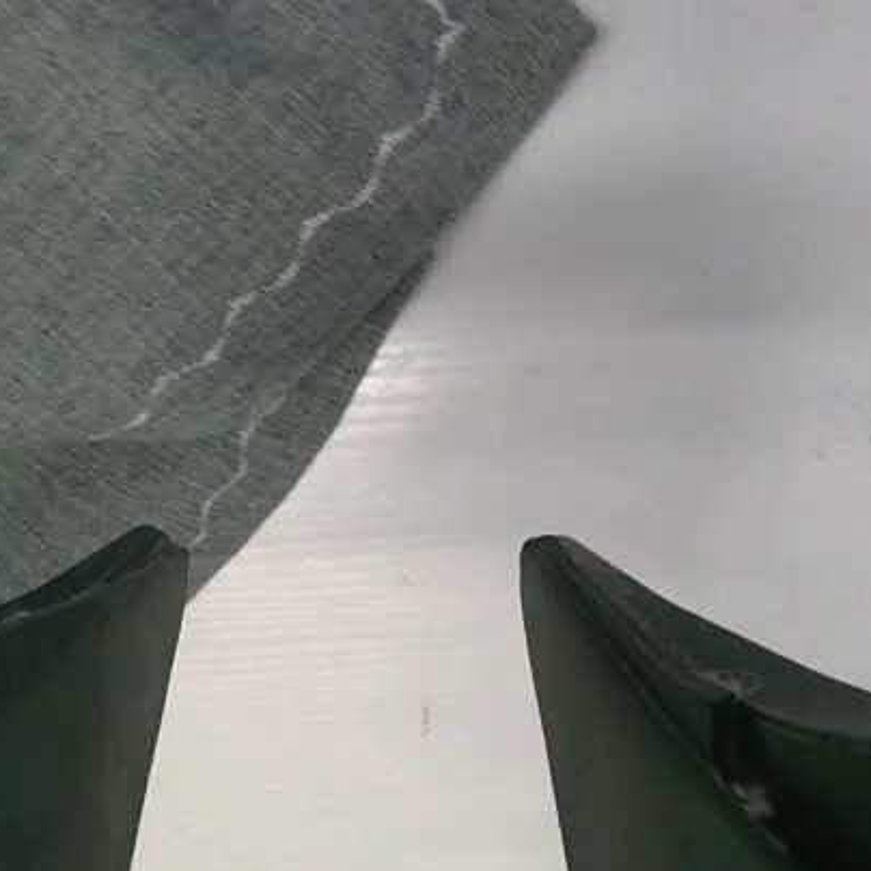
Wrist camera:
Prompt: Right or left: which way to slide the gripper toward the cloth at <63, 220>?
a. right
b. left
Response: b.

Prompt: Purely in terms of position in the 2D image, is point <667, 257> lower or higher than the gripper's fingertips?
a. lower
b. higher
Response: b.

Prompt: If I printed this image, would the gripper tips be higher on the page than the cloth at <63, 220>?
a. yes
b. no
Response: b.

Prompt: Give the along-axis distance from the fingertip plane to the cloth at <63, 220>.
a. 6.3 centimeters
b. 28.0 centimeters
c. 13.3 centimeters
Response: a.

